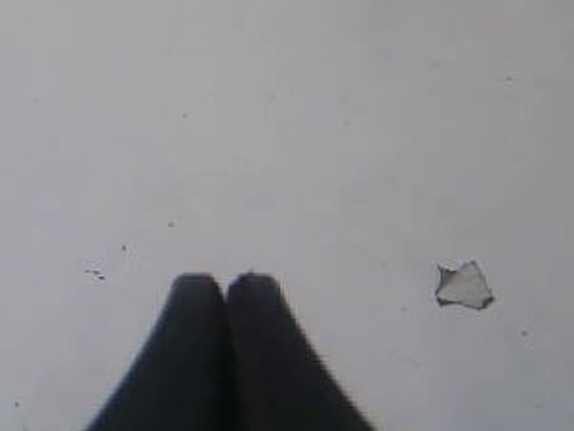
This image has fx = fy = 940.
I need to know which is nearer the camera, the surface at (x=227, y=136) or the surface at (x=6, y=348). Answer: Closer: the surface at (x=6, y=348)
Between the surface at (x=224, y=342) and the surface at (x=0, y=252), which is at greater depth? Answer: I think the surface at (x=0, y=252).
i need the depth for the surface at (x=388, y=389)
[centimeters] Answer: 33.8 centimeters.
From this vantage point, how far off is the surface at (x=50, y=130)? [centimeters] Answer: Its depth is about 42.9 centimeters.
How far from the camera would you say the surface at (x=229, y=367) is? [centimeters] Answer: The surface at (x=229, y=367) sits about 9.5 centimeters away.
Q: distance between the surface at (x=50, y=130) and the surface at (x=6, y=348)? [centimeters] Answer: They're about 11.8 centimeters apart.
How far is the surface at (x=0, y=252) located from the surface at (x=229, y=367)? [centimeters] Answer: I'd say 30.6 centimeters.
